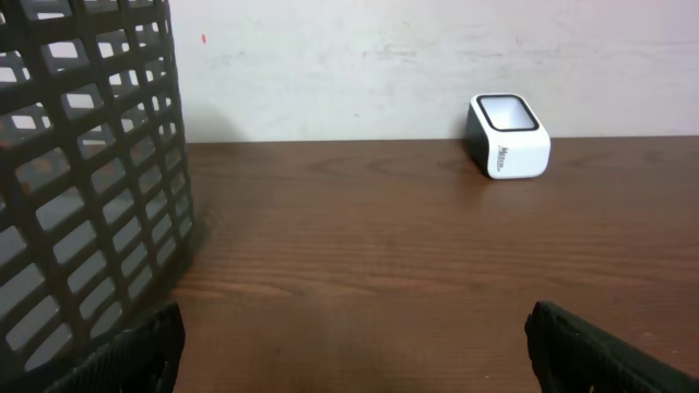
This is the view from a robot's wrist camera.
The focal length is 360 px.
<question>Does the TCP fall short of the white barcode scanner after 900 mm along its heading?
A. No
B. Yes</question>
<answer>A</answer>
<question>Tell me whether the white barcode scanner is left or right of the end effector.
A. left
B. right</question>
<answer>B</answer>
